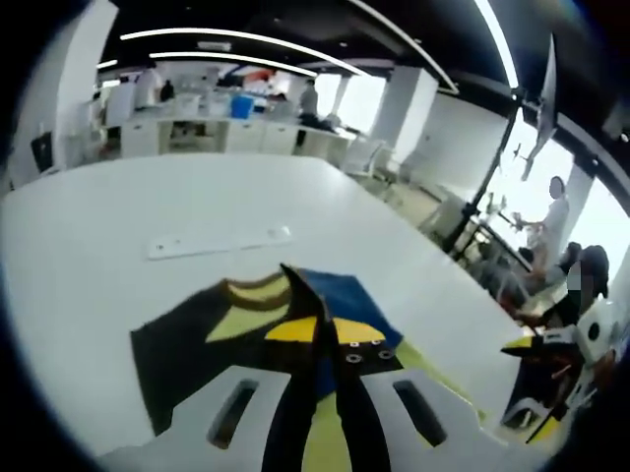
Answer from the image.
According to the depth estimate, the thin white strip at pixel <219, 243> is 13.8 inches from the camera.
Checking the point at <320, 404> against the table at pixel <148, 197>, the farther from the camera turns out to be the table at pixel <148, 197>.
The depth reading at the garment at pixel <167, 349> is 6.5 inches.
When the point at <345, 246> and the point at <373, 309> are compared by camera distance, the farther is the point at <345, 246>.
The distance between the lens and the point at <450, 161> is 144.0 inches.
